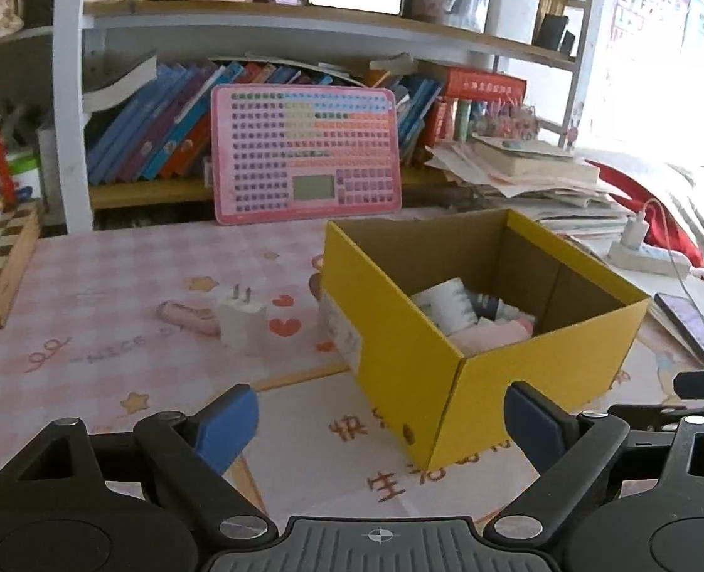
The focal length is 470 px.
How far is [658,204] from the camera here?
1.08m

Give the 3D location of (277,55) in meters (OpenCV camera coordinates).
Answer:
(-0.147, -0.435, 0.808)

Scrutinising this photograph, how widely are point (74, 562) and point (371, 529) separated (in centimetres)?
4.4

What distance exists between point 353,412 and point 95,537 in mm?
342

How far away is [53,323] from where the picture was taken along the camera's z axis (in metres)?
0.43

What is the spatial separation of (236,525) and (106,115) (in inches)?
29.42

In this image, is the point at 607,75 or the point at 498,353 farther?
the point at 607,75

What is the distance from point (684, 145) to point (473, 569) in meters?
2.10

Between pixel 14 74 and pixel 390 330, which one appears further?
pixel 14 74

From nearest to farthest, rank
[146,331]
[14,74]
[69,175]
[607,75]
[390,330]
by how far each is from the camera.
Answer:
[390,330] → [146,331] → [69,175] → [14,74] → [607,75]

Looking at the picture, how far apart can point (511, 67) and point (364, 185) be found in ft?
2.04

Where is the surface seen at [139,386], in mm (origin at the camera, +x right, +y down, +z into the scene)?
(-189, 88, 380)

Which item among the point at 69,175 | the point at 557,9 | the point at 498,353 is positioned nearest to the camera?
the point at 498,353

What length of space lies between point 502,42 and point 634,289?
22.03 inches

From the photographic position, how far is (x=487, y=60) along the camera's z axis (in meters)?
1.03

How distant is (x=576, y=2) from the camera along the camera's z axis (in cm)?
76.5

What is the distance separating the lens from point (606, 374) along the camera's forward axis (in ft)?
1.31

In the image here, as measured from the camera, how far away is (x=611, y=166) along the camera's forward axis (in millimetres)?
1217

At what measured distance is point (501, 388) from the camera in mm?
312

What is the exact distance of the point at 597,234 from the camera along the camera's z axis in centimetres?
75.9

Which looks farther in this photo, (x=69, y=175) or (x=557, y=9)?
(x=557, y=9)

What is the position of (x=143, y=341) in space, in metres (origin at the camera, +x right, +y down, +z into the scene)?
(-0.207, 0.055, 0.431)

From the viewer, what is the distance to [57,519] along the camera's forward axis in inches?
2.22
